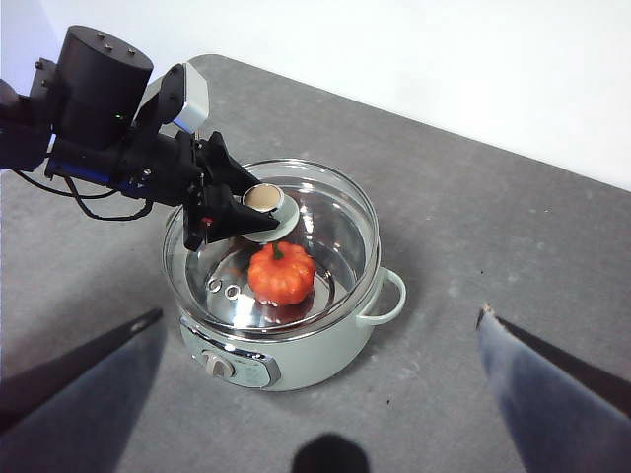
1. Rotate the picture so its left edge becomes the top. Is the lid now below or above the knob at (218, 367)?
below
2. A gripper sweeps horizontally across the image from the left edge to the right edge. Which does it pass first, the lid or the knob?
the knob
